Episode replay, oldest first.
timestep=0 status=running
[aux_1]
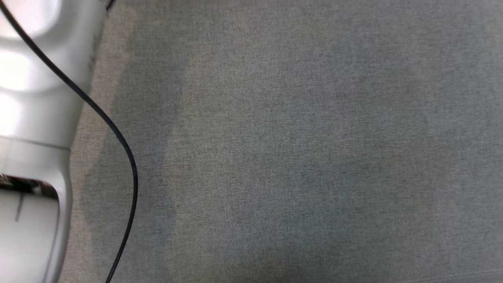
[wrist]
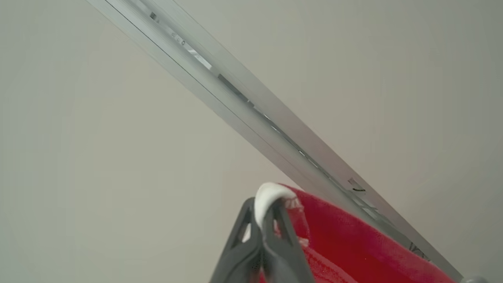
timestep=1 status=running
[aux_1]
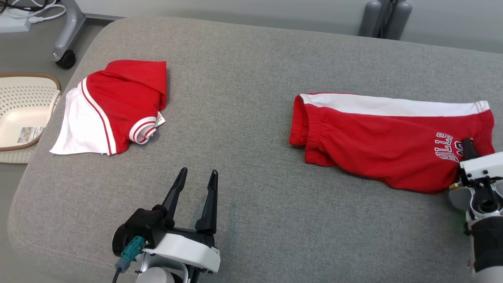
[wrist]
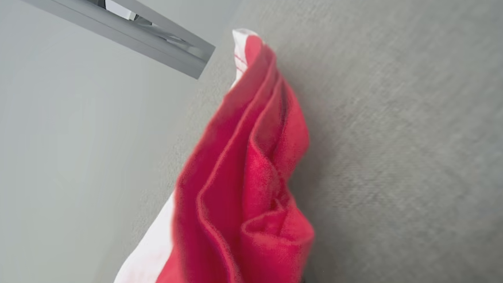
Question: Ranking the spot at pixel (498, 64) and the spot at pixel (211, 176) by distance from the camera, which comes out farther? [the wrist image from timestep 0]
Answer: The spot at pixel (211, 176).

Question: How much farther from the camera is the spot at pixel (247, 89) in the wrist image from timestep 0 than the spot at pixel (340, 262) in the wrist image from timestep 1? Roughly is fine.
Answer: 277mm.

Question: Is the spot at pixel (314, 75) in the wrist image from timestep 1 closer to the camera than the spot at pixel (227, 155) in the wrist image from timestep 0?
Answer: Yes.

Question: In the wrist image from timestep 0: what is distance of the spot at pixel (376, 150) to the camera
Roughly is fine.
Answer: 346mm.

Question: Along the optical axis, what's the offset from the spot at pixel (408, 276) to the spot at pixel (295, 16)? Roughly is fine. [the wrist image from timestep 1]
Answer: 98mm.

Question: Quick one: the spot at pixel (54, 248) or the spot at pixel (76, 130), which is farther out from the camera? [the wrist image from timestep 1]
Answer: The spot at pixel (54, 248).

